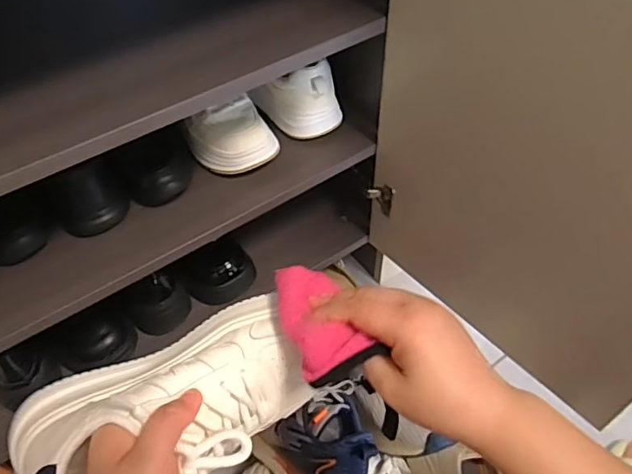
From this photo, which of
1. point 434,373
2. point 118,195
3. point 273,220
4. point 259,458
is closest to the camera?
point 434,373

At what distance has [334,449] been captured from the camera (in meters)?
0.636

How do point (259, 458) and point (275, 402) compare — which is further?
point (259, 458)

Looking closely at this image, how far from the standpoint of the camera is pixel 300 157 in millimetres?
733

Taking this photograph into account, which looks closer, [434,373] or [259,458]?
[434,373]

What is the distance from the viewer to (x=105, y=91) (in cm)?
65.1

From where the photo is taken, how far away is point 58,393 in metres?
0.375

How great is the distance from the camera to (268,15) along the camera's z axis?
677mm

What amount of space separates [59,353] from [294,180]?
407 millimetres

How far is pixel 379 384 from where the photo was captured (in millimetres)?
350

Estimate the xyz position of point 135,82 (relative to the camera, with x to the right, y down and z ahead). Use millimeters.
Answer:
(-233, -199, 665)

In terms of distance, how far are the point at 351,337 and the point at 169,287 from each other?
18.47 inches

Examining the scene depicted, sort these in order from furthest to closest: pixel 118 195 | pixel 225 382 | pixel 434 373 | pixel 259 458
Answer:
pixel 259 458
pixel 118 195
pixel 225 382
pixel 434 373

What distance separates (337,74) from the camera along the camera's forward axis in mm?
733

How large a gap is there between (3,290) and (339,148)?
46.0 centimetres

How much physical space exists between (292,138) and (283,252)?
8.27 inches

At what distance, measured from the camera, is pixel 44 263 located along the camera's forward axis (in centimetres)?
63.4

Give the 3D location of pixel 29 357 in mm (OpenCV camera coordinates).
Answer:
(-378, 158, 693)

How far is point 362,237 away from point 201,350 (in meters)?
0.562

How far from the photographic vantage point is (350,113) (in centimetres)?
75.4

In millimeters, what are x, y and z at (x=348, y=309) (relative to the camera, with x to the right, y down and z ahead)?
(22, 49, 357)

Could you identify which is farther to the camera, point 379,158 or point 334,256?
point 334,256

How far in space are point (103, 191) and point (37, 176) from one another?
6.50 inches
